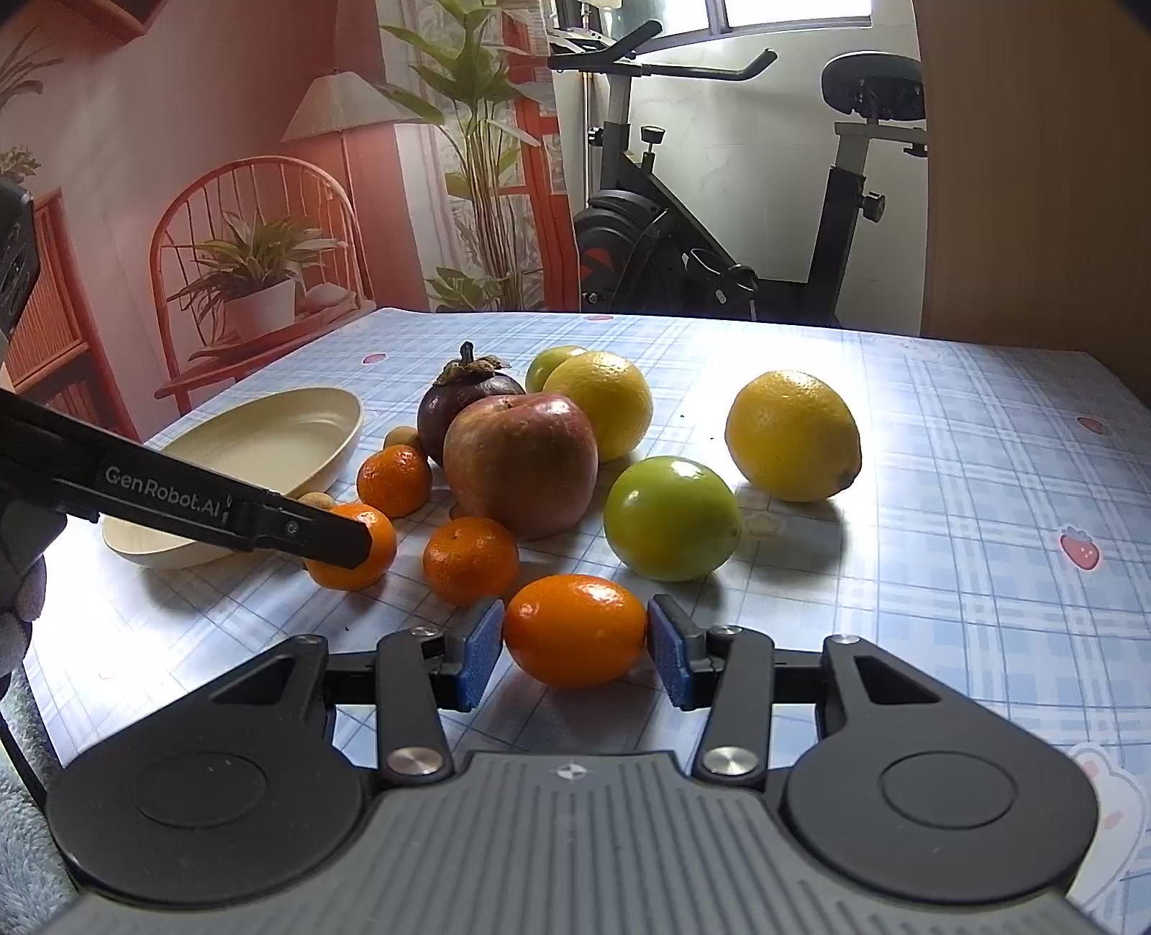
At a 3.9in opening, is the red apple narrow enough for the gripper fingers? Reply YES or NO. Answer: YES.
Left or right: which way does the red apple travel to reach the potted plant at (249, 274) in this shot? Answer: Left.
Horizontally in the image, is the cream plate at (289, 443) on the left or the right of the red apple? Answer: Left.
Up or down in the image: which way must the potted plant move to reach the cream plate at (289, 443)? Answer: Down.
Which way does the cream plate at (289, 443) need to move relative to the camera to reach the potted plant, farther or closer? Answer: Farther.
